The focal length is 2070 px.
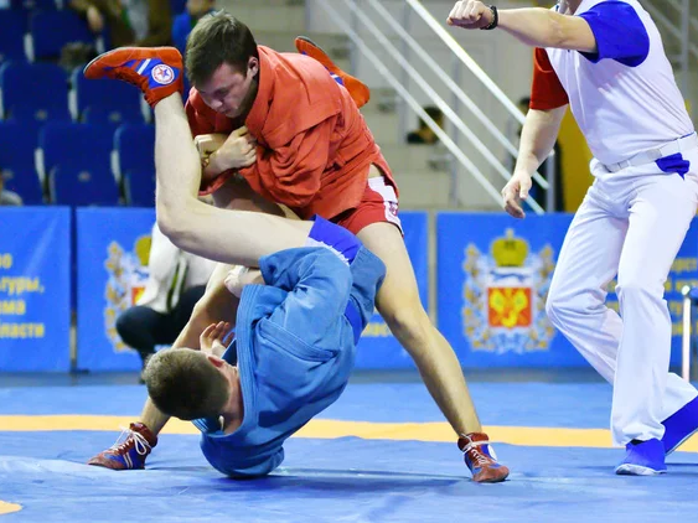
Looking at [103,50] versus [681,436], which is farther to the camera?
[103,50]

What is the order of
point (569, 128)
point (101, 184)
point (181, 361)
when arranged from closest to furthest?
point (181, 361) → point (101, 184) → point (569, 128)

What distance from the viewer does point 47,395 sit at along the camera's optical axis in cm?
1019

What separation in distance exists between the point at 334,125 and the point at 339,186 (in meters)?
0.32

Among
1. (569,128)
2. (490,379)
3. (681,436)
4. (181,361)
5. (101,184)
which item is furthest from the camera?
(569,128)

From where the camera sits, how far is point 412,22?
1942 cm

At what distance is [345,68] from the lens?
17015mm

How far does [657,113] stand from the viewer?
20.7ft

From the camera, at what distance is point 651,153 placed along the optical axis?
628 centimetres

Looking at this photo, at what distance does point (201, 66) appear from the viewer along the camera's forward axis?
5471 millimetres

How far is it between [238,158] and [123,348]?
247 inches

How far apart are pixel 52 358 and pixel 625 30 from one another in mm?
6511

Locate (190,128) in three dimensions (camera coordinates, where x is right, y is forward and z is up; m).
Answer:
(-0.47, 6.17, 0.40)

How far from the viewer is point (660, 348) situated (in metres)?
6.16

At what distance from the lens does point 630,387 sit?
241 inches

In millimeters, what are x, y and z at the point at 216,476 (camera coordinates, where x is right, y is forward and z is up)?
(-378, 5884, -612)

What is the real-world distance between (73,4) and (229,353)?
11.2 m

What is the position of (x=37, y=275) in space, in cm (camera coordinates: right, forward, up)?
(-180, 1195, -8)

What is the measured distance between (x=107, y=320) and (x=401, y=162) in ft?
16.2

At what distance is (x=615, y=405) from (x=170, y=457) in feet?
4.94

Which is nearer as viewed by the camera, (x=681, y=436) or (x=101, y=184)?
(x=681, y=436)

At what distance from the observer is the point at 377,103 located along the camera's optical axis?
1710 centimetres

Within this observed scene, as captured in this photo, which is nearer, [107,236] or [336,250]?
[336,250]
